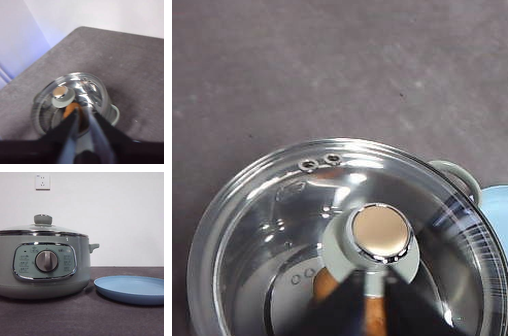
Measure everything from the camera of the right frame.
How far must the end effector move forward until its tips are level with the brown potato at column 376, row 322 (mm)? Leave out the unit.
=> 161
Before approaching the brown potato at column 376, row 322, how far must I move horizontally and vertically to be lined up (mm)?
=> right 1, then down 135
